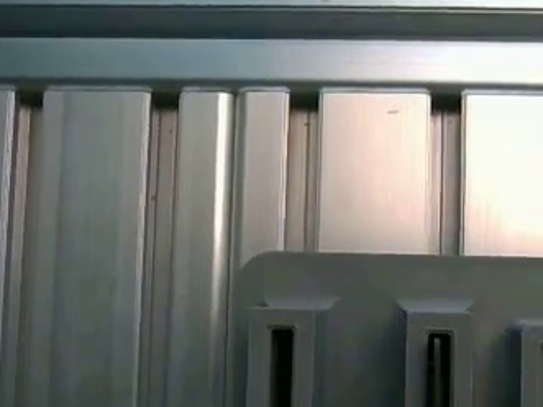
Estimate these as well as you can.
From where this photo was taken, how far away is the point at column 420, row 99? Report lengths in centimetres. -> 17.9 cm or so.
How far is it from the point at column 240, row 307 over to the point at column 36, row 25? Report lengths in centimetres. -> It comes to 10.0 cm.
is the camera less than 9 cm away from the point at column 58, row 273 -> No
How much distance separates the camera from the point at column 392, row 122? Report lengths in centimetres. -> It's about 17.9 cm away.
